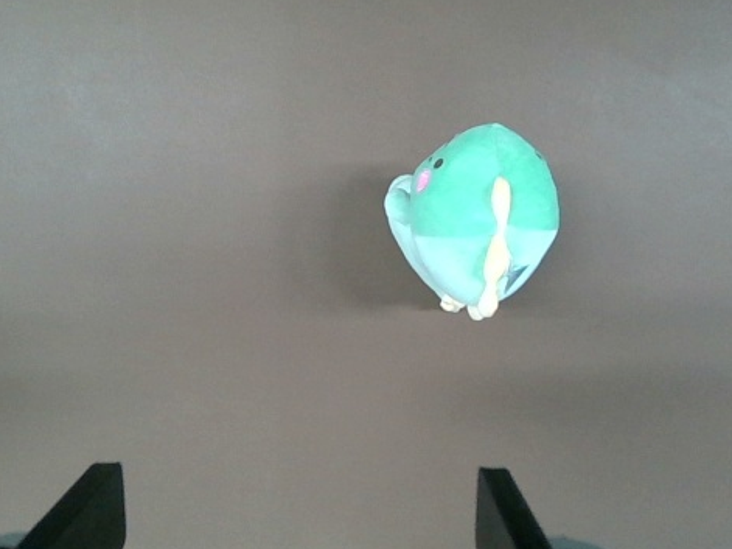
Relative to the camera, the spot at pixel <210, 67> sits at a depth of fifty-five centimetres.
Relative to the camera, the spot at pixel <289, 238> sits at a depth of fifty-seven centimetres.
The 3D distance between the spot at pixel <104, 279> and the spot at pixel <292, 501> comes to twenty-nine centimetres.
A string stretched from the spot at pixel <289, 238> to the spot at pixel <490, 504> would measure forty-six centimetres.
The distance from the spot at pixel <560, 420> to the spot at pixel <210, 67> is forty-eight centimetres.
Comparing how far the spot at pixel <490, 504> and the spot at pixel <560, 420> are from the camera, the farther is the spot at pixel <560, 420>.
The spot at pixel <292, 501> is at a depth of sixty-one centimetres.
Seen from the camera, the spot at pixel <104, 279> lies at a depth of fifty-eight centimetres.
